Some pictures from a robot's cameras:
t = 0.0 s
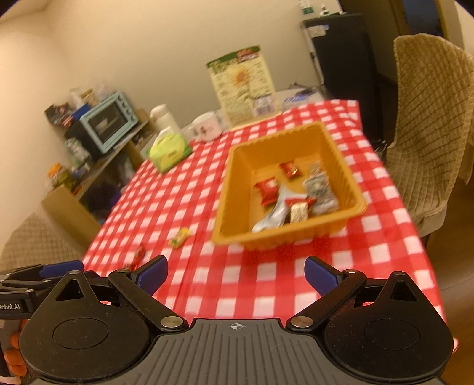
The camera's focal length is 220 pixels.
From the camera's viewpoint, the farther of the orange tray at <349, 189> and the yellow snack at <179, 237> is the yellow snack.
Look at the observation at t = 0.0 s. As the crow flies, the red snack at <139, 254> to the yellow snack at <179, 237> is 108 millimetres.
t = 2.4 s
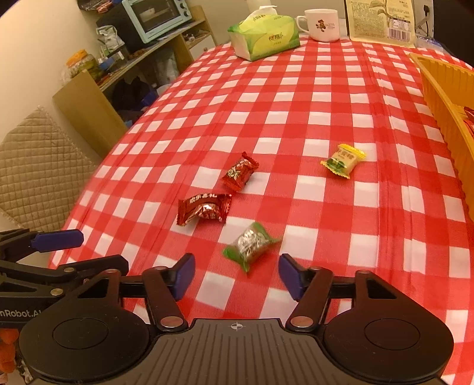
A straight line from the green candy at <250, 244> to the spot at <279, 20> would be 480 millimetres long.
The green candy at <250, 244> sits 171 millimetres from the camera.
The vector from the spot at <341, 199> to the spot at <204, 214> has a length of 126 millimetres.
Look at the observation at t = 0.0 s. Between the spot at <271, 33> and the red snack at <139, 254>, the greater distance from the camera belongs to the spot at <271, 33>.
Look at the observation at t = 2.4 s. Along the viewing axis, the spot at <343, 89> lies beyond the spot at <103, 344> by 232 millimetres.
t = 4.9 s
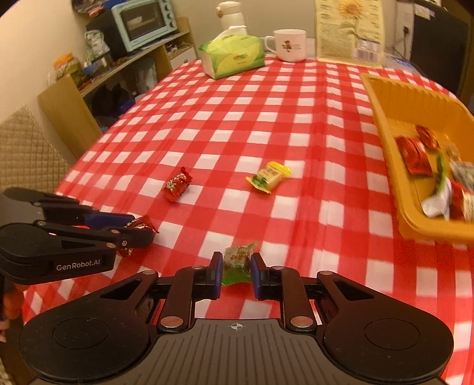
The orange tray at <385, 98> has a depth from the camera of 262 millimetres.
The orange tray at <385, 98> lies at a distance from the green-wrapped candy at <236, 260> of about 335 millimetres.
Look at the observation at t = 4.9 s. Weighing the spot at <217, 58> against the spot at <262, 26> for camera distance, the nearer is the spot at <217, 58>.
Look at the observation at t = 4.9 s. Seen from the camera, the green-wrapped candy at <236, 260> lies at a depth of 141 millimetres.
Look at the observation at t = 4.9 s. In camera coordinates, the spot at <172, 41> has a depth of 1039 millimetres.
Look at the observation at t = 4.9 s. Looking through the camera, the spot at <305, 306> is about 64 millimetres away.
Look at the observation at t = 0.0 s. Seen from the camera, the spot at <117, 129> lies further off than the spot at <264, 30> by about 344 millimetres.
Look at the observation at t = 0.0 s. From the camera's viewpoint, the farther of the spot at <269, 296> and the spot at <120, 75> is the spot at <120, 75>.
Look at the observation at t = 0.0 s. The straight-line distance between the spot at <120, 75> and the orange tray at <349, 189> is 1671 millimetres.
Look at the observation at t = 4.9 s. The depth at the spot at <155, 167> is 295 millimetres.
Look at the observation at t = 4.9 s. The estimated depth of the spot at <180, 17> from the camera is 1002 millimetres.
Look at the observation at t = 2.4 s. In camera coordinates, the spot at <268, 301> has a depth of 157 millimetres.
